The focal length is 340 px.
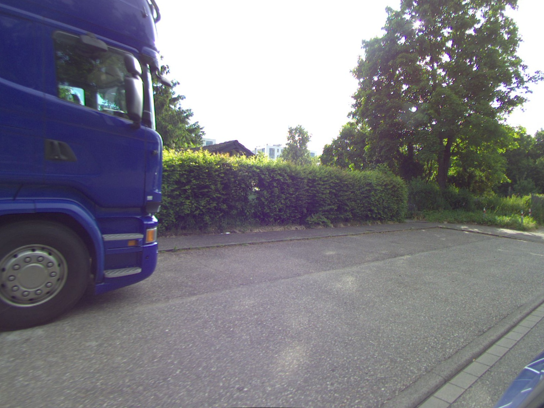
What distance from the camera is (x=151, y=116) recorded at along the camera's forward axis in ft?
13.0

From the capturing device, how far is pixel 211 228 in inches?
375

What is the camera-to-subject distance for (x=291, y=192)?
449 inches

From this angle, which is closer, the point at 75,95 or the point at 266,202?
the point at 75,95

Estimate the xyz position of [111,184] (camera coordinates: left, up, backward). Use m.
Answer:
(1.78, 0.21, -3.71)

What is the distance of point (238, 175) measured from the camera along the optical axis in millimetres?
10015

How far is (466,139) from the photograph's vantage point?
2018 cm

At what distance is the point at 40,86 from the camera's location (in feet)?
10.5

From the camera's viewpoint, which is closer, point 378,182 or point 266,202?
point 266,202

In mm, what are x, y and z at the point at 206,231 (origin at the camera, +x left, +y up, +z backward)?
(1835, -735, -9360)

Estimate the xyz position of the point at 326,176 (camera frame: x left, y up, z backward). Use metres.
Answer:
(-2.04, 0.98, -12.74)

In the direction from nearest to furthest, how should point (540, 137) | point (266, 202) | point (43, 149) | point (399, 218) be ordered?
point (43, 149) → point (266, 202) → point (399, 218) → point (540, 137)

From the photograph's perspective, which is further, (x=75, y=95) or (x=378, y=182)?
(x=378, y=182)

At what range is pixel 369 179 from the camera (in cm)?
1448

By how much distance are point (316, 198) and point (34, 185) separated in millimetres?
9986

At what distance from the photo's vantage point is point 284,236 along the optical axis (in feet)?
31.5

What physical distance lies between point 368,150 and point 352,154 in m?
5.59

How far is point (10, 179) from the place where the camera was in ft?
10.1

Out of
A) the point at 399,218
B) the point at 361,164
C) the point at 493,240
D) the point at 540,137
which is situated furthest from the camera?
the point at 540,137

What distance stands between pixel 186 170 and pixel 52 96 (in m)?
5.77

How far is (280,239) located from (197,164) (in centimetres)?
303

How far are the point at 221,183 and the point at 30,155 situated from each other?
21.9 feet

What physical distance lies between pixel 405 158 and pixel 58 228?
23443 mm
